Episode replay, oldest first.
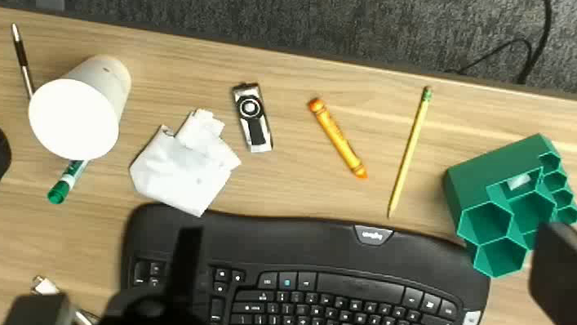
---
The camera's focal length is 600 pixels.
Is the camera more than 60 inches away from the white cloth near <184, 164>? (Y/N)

N.

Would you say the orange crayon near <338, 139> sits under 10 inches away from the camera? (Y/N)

N.

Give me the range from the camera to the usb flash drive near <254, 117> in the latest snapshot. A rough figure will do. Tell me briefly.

Roughly 27 inches.

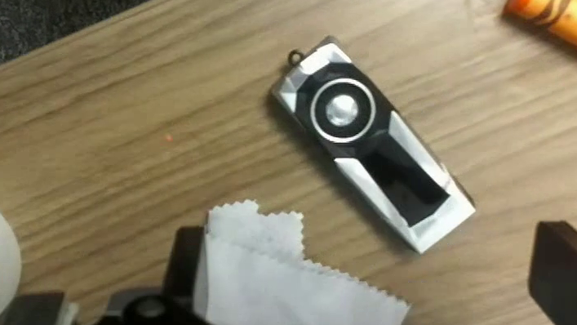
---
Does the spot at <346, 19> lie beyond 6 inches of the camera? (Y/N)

Y.

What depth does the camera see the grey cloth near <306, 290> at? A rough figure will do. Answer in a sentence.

It's 9 inches away.

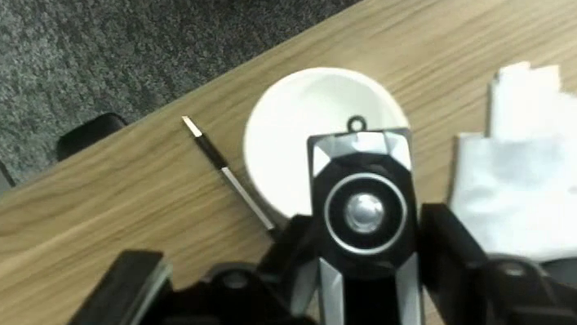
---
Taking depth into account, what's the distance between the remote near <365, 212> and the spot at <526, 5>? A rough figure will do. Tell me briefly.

Straight line: 12 inches.

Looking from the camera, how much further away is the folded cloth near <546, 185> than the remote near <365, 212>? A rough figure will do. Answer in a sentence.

My estimate is 10 inches.

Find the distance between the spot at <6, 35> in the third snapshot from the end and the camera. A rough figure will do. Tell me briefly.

26 inches, roughly.

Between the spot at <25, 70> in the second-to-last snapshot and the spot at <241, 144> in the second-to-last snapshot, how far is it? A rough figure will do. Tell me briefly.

roughly 4 inches

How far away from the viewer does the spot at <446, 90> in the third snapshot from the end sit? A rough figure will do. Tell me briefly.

Around 26 inches.

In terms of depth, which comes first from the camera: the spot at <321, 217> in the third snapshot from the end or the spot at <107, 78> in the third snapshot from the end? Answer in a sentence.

The closer one is the spot at <107, 78> in the third snapshot from the end.

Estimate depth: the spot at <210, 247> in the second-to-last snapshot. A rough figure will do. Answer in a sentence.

That's 9 inches.

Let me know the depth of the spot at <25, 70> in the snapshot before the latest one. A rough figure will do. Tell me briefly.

9 inches from the camera.

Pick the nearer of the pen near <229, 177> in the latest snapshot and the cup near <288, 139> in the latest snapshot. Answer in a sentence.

The cup is closest.

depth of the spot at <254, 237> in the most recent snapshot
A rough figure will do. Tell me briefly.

Estimated at 18 inches.

